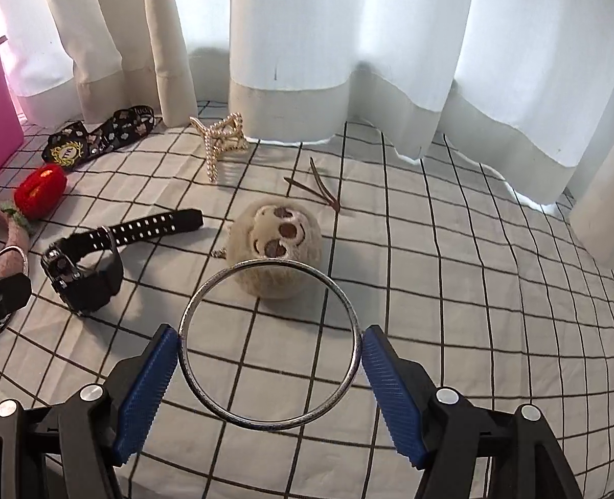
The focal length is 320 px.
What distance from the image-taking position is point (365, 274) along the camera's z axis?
0.245 metres

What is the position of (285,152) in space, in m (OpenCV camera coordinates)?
(-0.022, -0.104, 0.328)

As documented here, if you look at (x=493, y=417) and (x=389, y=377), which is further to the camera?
(x=389, y=377)

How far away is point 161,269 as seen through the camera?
22.8 centimetres

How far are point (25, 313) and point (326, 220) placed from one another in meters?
0.280

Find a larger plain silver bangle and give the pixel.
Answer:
(191, 318)

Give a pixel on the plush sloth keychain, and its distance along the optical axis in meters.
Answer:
(278, 246), 0.204 meters

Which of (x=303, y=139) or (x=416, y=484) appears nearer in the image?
(x=416, y=484)

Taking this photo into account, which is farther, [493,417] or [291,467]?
[291,467]

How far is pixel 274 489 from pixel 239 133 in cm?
30.7

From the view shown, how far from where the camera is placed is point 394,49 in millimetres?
284

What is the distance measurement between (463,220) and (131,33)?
0.441 m

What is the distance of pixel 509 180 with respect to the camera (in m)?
0.342

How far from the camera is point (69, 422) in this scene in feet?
0.171

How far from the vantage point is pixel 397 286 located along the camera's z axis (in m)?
0.241

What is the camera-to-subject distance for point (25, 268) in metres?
0.206

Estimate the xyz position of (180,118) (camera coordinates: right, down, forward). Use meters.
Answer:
(-0.150, -0.162, 0.338)

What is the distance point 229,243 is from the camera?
207 millimetres

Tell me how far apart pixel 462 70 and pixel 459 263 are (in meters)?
0.229
